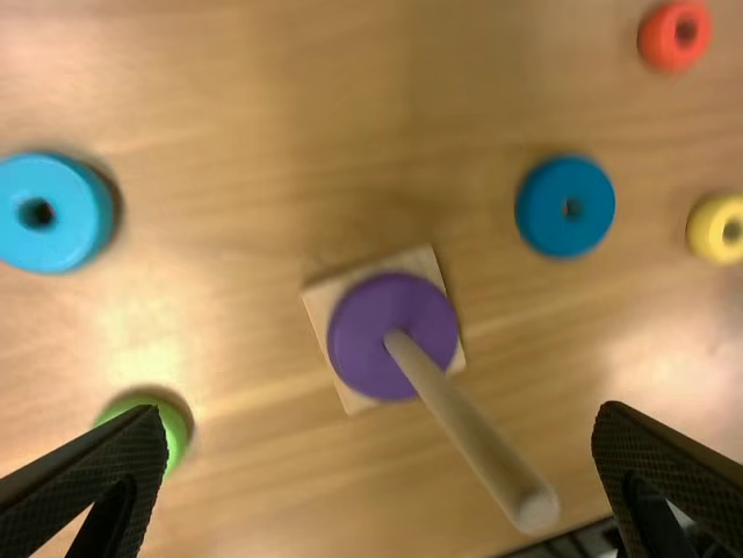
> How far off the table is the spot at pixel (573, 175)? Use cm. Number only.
2.1
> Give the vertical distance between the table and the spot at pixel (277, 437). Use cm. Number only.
0.0
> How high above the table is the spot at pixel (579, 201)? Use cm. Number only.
1.8
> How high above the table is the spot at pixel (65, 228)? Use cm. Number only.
1.9
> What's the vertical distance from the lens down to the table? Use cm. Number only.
28.0
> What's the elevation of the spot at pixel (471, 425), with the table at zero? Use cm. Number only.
14.9
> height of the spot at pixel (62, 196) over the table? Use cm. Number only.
1.9
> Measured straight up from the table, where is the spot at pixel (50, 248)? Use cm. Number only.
1.9
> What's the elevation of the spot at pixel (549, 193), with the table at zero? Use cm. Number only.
2.1
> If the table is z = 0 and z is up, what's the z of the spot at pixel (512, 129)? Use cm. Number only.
0.0
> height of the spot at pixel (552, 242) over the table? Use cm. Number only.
2.1
